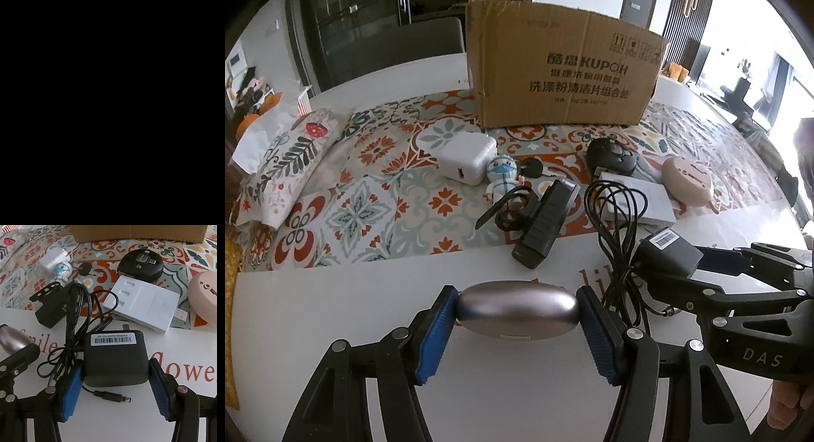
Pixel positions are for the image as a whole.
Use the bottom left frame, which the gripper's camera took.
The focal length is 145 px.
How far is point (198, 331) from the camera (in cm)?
14.3
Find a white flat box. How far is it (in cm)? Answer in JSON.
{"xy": [144, 306], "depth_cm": 14.8}
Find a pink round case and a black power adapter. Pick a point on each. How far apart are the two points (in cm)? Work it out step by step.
Pink round case: pixel (216, 297), depth ≈ 11.7 cm
Black power adapter: pixel (115, 358), depth ≈ 11.0 cm
Offset across the image ≈ 11.4 cm
Depth offset = 11.7 − 11.0 = 0.7 cm
Straight-line distance = √(offset across the image² + depth offset²) = √(11.4² + 0.7²) = 11.4 cm
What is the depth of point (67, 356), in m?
0.124
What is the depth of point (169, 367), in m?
0.135
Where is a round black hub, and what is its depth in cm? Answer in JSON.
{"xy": [141, 265], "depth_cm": 15.9}
